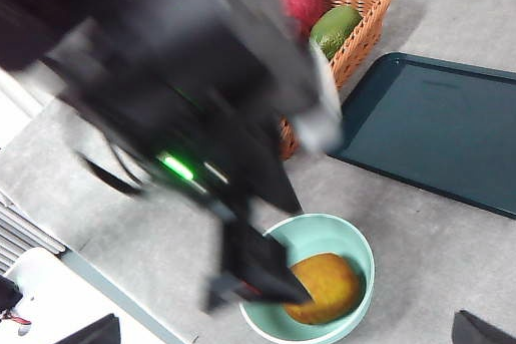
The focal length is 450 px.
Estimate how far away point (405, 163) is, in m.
0.463
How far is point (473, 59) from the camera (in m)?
0.511
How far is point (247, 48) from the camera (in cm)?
18.0
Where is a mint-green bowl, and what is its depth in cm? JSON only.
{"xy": [355, 249], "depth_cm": 40.0}
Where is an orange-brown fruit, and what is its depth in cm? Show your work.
Pixel: (328, 284)
Edge pixels: (322, 253), (322, 323)
Apparent span = 323 - 253 = 70 px
True span ≈ 6.0 cm
Distance from the camera = focal length · true span / apparent span = 450 · 6.0 / 70 = 38.6 cm
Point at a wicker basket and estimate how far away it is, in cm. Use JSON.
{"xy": [359, 38], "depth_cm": 50.7}
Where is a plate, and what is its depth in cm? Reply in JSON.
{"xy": [470, 133], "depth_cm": 45.6}
